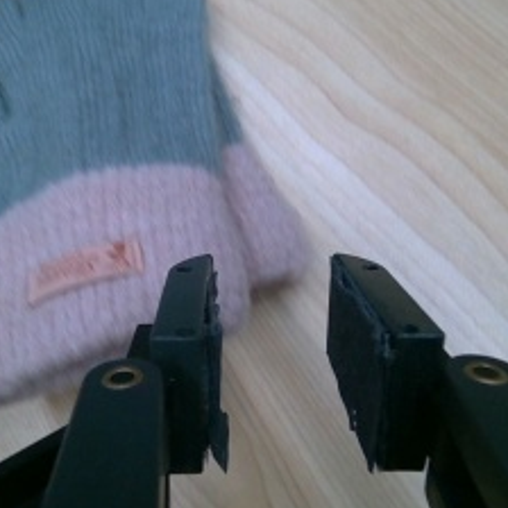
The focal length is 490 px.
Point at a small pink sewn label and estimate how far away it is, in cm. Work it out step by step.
Pixel: (105, 261)
Edges: (30, 286), (139, 252)
Apparent span = √((139 − 30)² + (286 − 252)²) = 114 px
True span ≈ 3.0 cm
Distance = focal length × true span / apparent span = 490 × 3.0 / 114 = 12.9 cm
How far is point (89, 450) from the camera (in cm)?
5.6
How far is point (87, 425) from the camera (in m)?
0.060
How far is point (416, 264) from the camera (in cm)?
16.5
